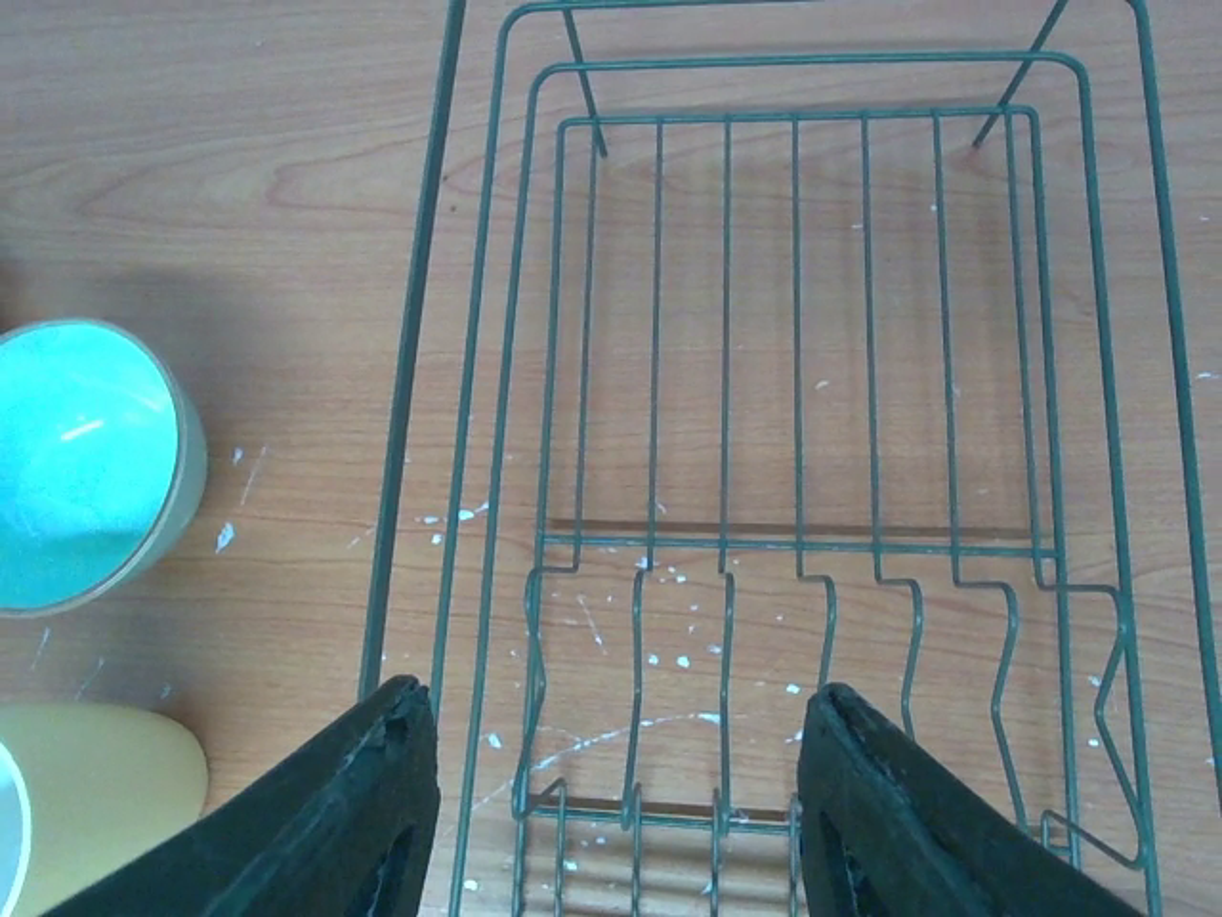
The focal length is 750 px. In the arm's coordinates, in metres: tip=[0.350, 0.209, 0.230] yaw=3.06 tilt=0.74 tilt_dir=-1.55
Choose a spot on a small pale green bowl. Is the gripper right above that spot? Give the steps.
Small pale green bowl: pixel (104, 453)
Spot straight below the gripper: (678, 665)
Offset right in the picture ≈ -0.257 m
Offset up in the picture ≈ 0.093 m
Picture right, in the arm's axes = (cos(yaw), sin(yaw)) = (cos(3.06), sin(3.06)) = (-0.997, 0.082)
Picture up, in the arm's axes = (-sin(yaw), cos(yaw)) = (-0.082, -0.997)
Move = offset right · picture right + offset up · picture up = -0.257 · (-0.997, 0.082) + 0.093 · (-0.082, -0.997) = (0.249, -0.114) m
New position = tip + move = (0.350, 0.209) + (0.249, -0.114) = (0.599, 0.095) m
Length of the move = √(0.249² + (-0.114)²) = 0.274 m
Lined up (within 0.02 m)? 0.274 ≥ 0.02, so no
